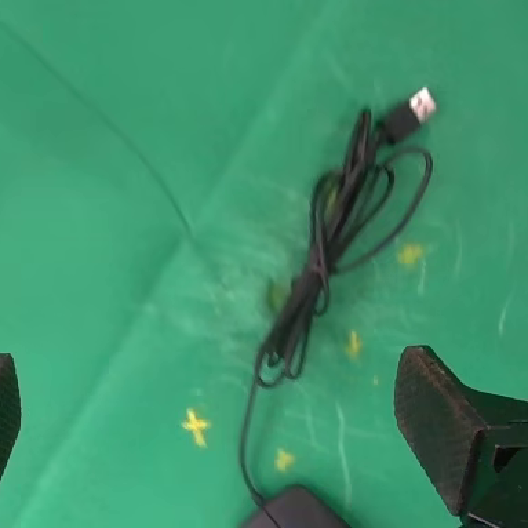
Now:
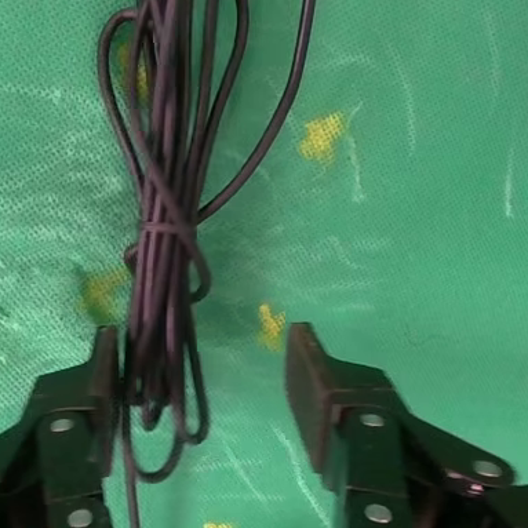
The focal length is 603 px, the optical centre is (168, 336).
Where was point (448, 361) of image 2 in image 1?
hidden
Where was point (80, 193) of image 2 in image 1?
[286, 243]
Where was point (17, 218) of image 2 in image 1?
[252, 244]
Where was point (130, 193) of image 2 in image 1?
[307, 251]
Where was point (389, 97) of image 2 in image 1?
[450, 246]
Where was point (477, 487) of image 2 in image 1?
on the gripper
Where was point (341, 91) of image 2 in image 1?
[427, 235]
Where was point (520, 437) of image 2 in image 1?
hidden
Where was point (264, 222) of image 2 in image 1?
[368, 287]
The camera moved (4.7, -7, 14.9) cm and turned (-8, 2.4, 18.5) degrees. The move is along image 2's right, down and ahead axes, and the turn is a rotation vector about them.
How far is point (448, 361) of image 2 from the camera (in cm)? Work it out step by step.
In image 1: hidden, so can't triangulate
Estimated depth ≈ 21.0 cm
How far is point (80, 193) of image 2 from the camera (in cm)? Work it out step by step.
In image 1: (286, 243)
Lens distortion: small
With the camera's turn undone = (286, 243) rotated by (8, -2.4, -18.5) degrees = (214, 127)
Disparity in x = 214 − 80 = 134 px
Pixels from centre = 214 − 168 = 46 px
Depth = (focal length × move right − pixels from centre × move ahead) / disparity = (603 × 4.7 − 46 × 14.9) / 134 = (2834.1 − 685.4) / 134 = 2148.7 / 134 = 16.0 cm
